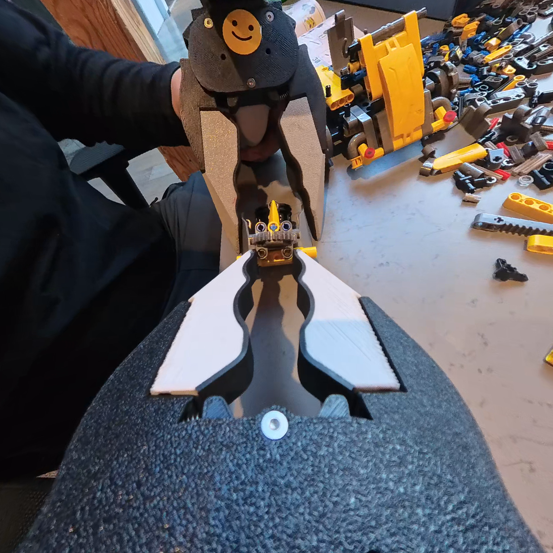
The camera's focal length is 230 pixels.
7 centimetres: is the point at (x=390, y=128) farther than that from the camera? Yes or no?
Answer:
Yes
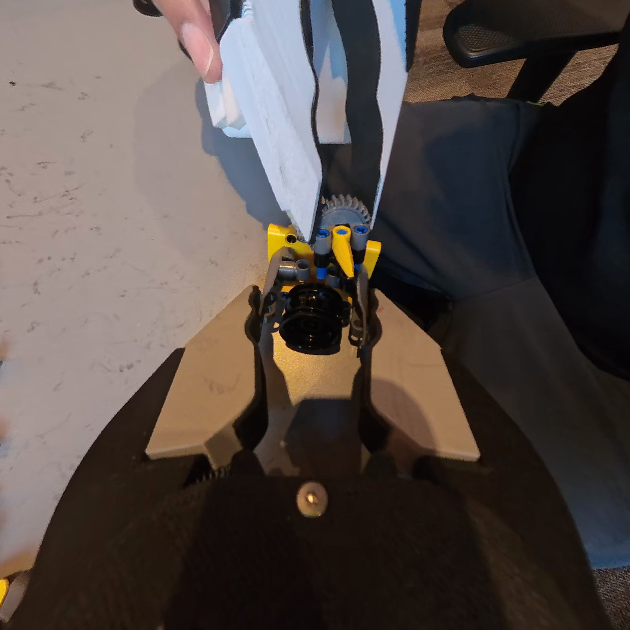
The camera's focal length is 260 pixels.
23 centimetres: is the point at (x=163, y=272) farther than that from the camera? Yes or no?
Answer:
No
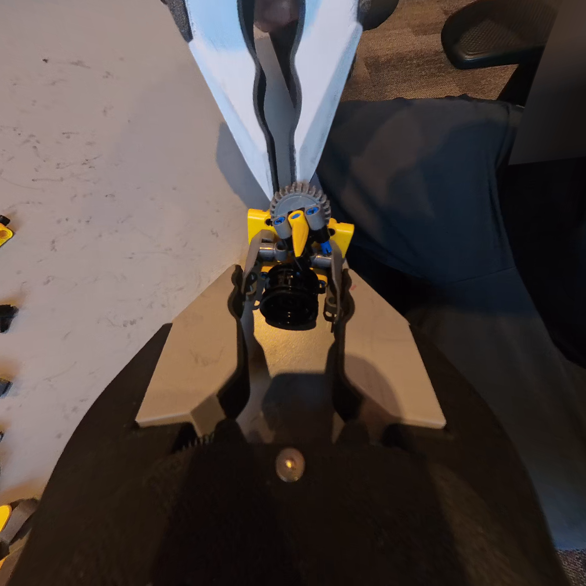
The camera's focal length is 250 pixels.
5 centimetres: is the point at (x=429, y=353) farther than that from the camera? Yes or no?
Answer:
Yes
